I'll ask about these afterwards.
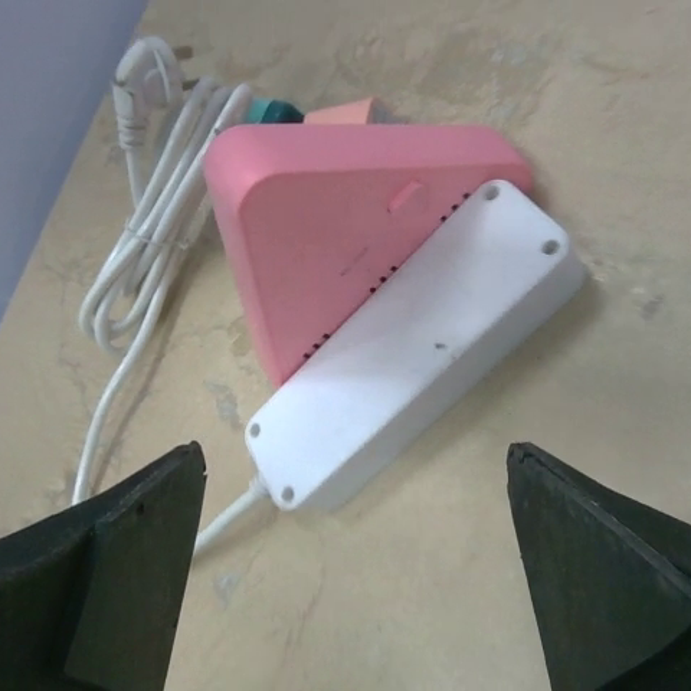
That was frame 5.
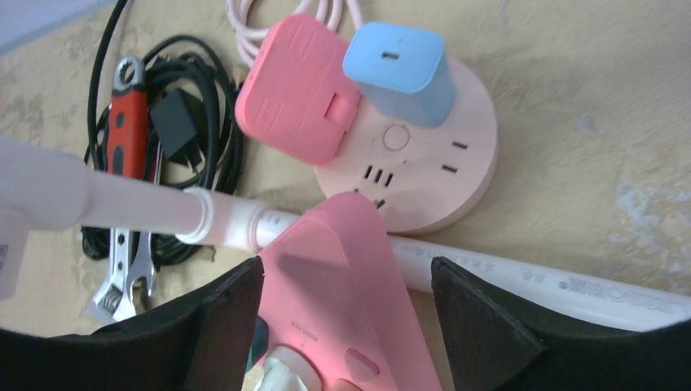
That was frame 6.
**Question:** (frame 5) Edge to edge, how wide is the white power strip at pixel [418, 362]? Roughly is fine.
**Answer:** 56 millimeters

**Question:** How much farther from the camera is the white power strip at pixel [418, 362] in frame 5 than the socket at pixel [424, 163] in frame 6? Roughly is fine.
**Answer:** 65 millimeters

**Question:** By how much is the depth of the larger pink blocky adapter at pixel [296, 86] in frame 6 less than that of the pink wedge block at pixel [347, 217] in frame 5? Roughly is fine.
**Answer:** 56 millimeters

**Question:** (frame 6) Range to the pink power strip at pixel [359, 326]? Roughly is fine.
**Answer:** 145 millimeters

